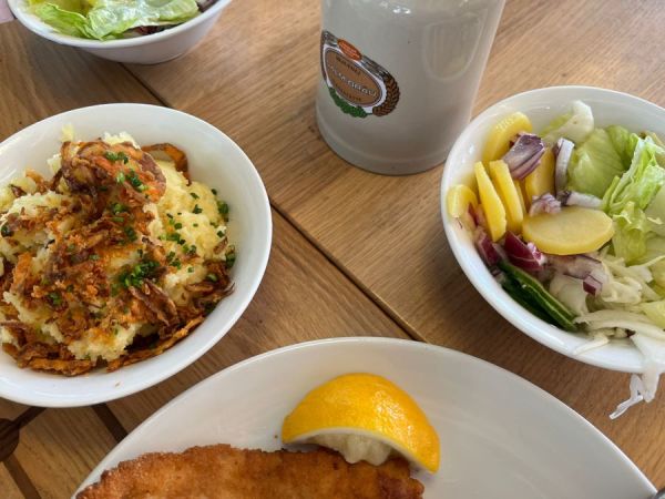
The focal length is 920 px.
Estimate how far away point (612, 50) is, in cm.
60.1
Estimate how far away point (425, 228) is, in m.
0.512
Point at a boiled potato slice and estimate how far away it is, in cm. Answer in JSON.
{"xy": [569, 231], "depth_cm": 45.9}
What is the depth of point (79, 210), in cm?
45.8
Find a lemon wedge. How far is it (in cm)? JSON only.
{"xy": [364, 421], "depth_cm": 41.6}
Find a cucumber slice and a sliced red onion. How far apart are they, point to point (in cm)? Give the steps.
Cucumber slice: at (538, 297), depth ≈ 44.9 cm
Sliced red onion: at (579, 266), depth ≈ 45.7 cm
Gap across the image ≈ 2.7 cm
Depth gap = 45.7 - 44.9 = 0.8 cm
Total distance = sqrt(gap across the image^2 + depth gap^2) = sqrt(2.7^2 + 0.8^2) = 2.8 cm
